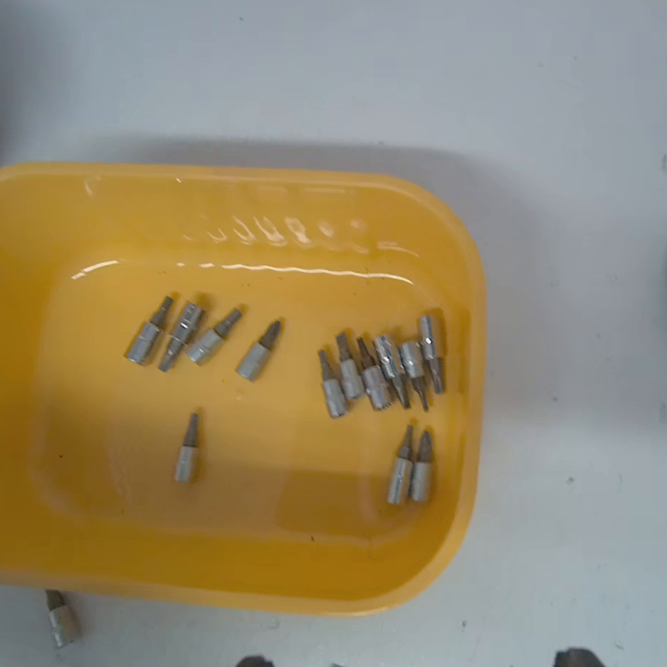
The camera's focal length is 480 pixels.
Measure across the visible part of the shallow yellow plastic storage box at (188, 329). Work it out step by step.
Actual size ≈ 16.7 cm
Opposite edges: (169, 598), (200, 167)
Size in pixels = √((200 − 169)² + (598 − 167)²) = 432 px
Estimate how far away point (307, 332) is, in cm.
26.1
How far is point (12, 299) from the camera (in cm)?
25.8
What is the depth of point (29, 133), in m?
0.287
